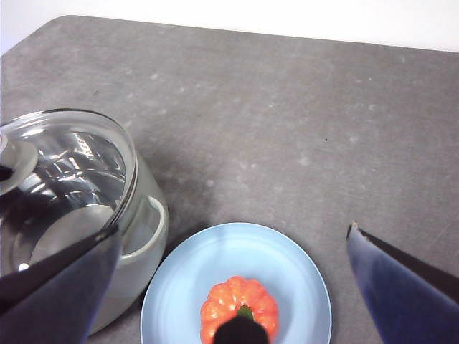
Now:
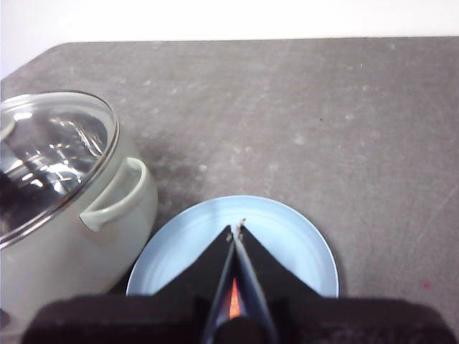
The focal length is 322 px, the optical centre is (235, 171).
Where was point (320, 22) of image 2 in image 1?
[333, 24]
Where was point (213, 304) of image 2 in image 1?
on the gripper
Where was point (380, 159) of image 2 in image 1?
[379, 190]
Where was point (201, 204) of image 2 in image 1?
[209, 229]
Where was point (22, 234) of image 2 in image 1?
hidden
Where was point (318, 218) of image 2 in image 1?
[317, 249]
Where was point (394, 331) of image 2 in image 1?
on the gripper
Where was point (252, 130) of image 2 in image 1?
[258, 145]
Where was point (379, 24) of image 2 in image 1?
[393, 33]
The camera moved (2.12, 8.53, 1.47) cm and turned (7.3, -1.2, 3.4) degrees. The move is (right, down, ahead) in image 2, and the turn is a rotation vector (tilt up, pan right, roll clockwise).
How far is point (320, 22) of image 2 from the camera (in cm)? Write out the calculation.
Same point in image 1: (333, 24)
Lens distortion: small
Without the rotation = (333, 24) rotated by (-7.3, 1.2, -3.4) degrees = (328, 65)
Disparity in y = 65 − 22 = 43 px
Pixels from centre = 65 − 171 = -106 px
Depth = (focal length × move down − pixels from centre × move ahead) ÷ disparity = (322 × 8.53 − (-106) × 1.47) ÷ 43 = (2746.66 − (-155.82)) ÷ 43 = 2902.48 ÷ 43 = 67.5 cm
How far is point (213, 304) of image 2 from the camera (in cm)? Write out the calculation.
Same point in image 1: it moves with the camera, so can't triangulate
Depth by eye ≈ 7.7 cm
